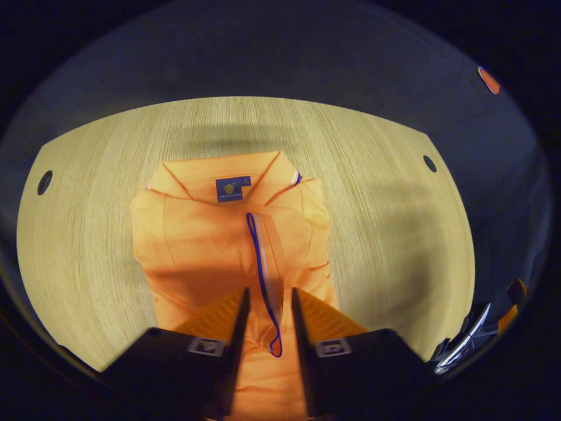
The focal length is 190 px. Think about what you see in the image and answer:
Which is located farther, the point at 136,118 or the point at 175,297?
the point at 136,118

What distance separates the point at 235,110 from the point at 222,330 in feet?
1.12

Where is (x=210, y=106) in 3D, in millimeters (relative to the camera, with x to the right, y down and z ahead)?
(-120, -210, 267)

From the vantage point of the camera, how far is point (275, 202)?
21.9cm

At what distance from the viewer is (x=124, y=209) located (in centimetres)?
18.1

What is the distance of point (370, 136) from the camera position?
331 mm

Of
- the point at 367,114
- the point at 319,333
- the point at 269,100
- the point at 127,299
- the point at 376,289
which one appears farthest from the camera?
the point at 367,114

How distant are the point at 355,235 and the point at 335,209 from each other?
48mm

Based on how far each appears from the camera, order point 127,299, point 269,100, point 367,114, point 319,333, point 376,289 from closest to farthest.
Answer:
point 319,333 < point 127,299 < point 376,289 < point 269,100 < point 367,114

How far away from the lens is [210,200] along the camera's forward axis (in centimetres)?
21.1

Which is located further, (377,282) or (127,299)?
(377,282)

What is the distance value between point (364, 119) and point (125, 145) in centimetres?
48.1

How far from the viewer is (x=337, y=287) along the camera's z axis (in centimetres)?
19.9

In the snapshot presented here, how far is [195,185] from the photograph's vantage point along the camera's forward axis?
21.0 centimetres

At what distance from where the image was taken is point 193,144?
23.6cm

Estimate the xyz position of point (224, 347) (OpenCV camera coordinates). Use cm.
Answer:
(-2.4, 6.8, 5.8)

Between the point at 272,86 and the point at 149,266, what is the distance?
36.7 centimetres

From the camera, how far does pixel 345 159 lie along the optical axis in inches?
11.20

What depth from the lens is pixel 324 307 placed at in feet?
0.36

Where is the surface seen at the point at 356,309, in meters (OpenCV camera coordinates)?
(0.099, 0.141, 0.193)

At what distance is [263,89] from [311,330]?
382mm

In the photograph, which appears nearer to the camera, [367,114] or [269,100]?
[269,100]

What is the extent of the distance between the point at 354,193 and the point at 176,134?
289mm
